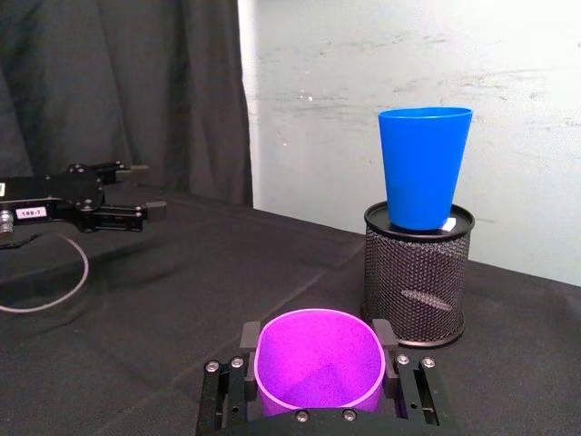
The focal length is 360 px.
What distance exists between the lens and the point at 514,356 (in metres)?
0.268

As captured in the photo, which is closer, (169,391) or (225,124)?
(169,391)

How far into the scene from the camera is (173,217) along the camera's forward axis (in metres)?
0.622

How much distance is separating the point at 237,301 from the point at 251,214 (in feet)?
0.912

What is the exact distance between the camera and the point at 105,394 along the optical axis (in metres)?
0.247

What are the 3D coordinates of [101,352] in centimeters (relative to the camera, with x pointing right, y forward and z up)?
(-15.4, 28.9, -11.0)

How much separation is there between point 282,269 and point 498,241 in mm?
484

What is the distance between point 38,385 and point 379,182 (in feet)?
2.299

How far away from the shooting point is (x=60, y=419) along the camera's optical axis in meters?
0.229

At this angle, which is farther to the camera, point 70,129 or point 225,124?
point 225,124

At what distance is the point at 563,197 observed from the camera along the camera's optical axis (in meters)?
0.597

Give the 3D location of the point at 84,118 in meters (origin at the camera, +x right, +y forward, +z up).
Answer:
(-0.423, 0.733, 0.207)

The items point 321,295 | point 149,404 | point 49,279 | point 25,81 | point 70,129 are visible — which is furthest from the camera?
point 70,129

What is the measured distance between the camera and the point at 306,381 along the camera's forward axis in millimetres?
171

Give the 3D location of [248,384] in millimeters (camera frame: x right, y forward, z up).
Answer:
(-16, 134, -63)

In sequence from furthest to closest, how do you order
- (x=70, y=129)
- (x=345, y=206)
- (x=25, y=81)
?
(x=345, y=206)
(x=70, y=129)
(x=25, y=81)

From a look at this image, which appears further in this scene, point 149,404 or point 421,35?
point 421,35

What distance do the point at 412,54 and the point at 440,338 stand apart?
1.928 feet

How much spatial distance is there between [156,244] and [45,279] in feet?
0.459

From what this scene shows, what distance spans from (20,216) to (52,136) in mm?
487

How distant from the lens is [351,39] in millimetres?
752

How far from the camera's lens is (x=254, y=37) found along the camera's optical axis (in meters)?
0.911

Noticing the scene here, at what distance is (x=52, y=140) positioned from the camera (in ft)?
2.307
